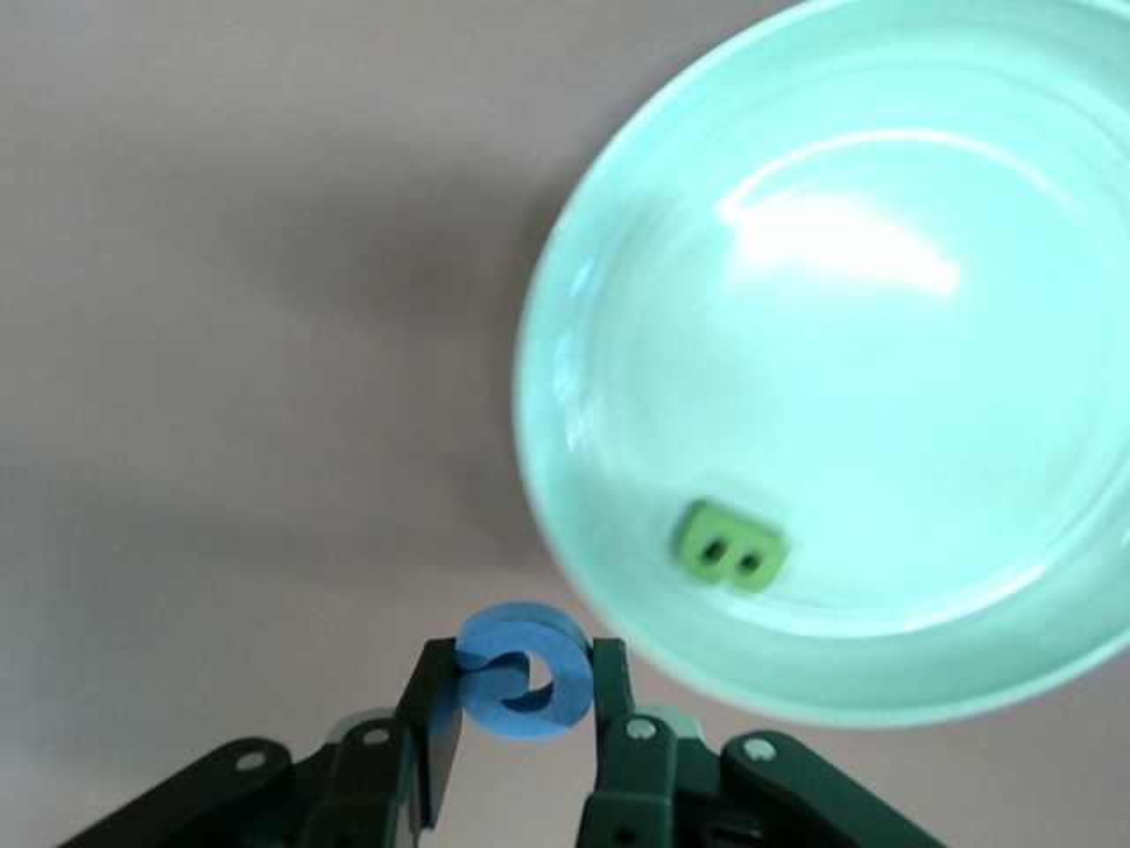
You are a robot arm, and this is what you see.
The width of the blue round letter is 0.028 m.
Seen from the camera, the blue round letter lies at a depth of 0.149 m.
